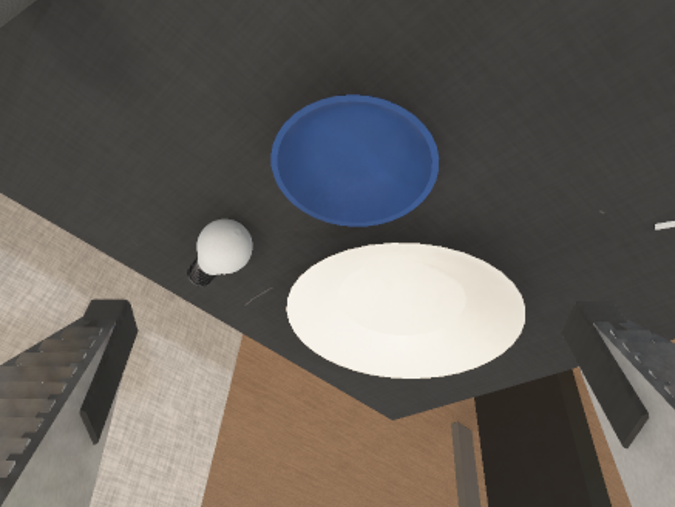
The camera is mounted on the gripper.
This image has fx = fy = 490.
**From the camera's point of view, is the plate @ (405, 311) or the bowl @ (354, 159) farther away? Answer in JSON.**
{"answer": "plate"}

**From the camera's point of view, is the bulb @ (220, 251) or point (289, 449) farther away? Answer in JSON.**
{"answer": "point (289, 449)"}

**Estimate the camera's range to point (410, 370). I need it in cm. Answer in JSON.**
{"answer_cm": 37.3}

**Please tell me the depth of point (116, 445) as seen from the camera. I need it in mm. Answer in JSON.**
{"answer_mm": 595}

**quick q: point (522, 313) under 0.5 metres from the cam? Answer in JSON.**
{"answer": true}

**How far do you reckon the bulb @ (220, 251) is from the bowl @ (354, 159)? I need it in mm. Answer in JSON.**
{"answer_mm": 90}

